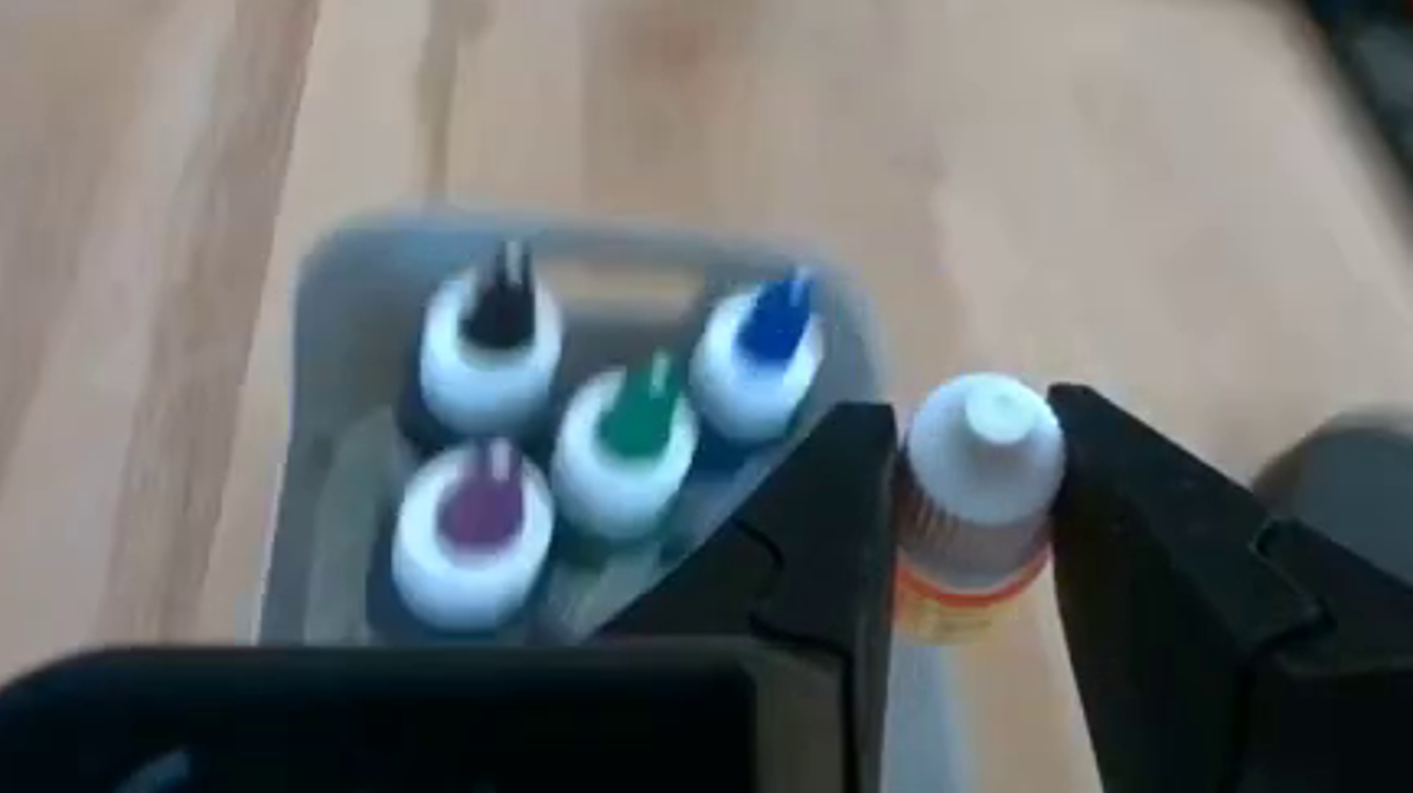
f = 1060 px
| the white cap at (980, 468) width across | 0.014 metres |
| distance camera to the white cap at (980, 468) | 0.091 metres |
